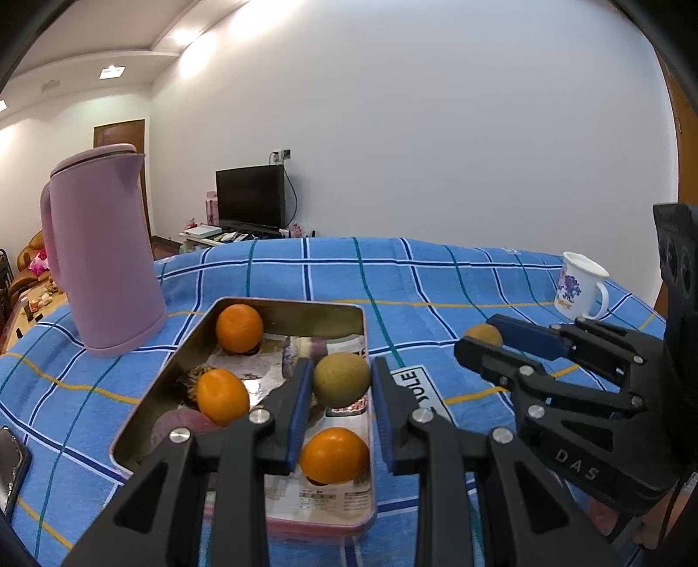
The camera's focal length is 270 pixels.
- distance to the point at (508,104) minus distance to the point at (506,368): 74.3 cm
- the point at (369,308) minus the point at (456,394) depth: 11.3 cm
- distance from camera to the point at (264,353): 25.1 cm
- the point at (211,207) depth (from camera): 210.1 cm
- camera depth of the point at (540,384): 8.6 cm
